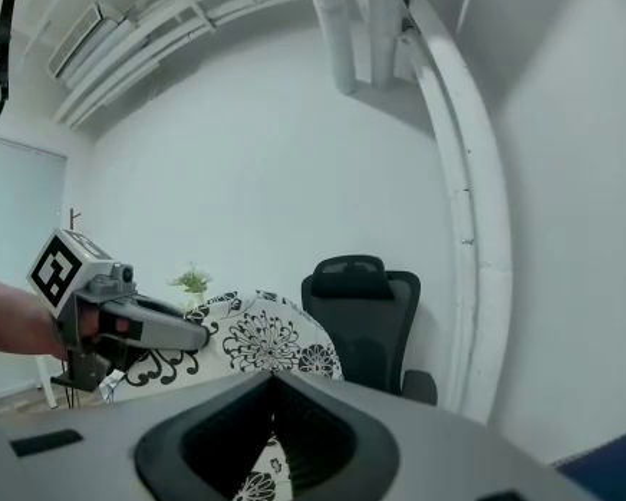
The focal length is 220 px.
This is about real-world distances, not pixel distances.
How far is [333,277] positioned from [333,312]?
155mm

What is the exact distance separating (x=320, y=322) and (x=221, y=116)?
4.752 ft

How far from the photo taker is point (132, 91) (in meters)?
1.571

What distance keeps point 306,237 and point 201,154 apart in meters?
0.950

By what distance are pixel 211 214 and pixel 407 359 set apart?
4.511ft

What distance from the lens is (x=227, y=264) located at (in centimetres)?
121.6

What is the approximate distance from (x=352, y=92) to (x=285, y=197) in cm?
72.3

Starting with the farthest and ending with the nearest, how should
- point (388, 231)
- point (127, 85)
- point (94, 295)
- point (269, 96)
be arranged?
point (127, 85) → point (269, 96) → point (388, 231) → point (94, 295)

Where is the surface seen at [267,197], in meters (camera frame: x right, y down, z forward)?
(-0.247, -0.302, 1.186)

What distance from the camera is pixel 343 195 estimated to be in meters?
1.102

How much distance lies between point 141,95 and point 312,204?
2232 mm

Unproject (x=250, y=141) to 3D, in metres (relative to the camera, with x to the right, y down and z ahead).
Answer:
(-0.362, -0.679, 1.229)

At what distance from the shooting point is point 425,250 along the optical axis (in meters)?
1.008

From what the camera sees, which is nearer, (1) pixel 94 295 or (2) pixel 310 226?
(1) pixel 94 295

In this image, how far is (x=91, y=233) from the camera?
5.293 ft

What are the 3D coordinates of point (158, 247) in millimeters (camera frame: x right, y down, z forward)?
(-1132, -39, 1350)

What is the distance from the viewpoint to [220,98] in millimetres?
1304

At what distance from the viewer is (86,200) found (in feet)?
5.525

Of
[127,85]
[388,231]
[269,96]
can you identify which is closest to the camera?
[388,231]

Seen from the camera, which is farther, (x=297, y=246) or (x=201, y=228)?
(x=201, y=228)

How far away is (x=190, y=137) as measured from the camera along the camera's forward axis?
1.341 m

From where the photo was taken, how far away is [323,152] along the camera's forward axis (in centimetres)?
113.3
